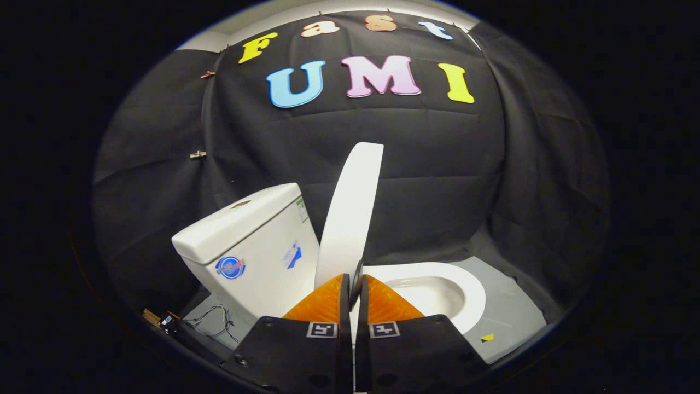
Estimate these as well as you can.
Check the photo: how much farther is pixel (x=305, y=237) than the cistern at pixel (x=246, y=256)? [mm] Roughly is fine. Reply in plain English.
Estimated 185 millimeters.

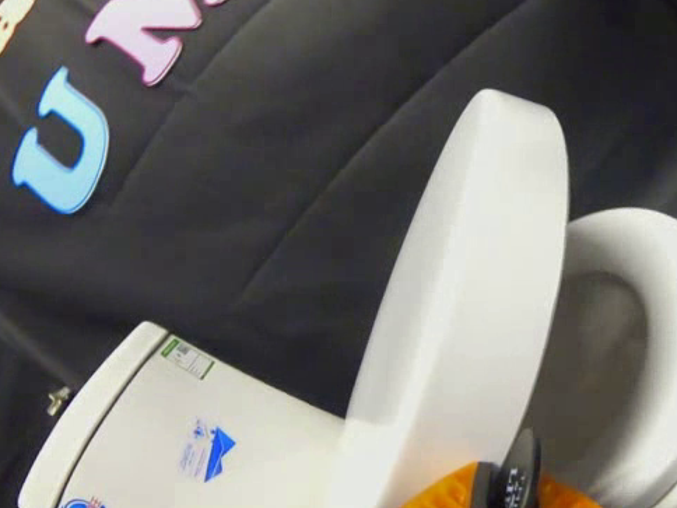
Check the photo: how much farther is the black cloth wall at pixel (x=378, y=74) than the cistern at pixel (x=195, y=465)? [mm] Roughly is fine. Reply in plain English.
Estimated 332 millimeters.

